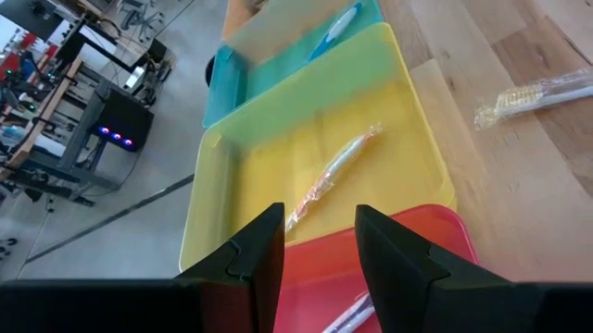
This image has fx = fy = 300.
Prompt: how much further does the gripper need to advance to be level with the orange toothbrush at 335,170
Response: Still 18.4 cm.

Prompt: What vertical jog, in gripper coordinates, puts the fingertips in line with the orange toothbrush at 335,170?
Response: Move the gripper 4.8 cm down.

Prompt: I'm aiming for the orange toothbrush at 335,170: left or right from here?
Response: Right for the orange toothbrush at 335,170.

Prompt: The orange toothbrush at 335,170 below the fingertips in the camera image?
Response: No.

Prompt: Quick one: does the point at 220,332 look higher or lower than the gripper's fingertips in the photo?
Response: In the photo, the point at 220,332 appears lower than the gripper's fingertips.

